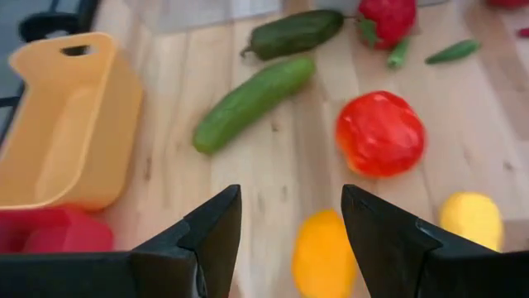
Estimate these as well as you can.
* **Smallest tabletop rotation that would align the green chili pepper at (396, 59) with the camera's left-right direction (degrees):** 53°
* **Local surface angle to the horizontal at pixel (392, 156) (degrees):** 51°
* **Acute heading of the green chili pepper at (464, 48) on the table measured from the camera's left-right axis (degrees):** 7°
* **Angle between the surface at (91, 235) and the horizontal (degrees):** 82°
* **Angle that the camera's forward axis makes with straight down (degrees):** 26°
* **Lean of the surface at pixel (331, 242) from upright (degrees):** 83°
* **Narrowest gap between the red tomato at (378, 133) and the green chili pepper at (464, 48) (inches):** 4.1 inches
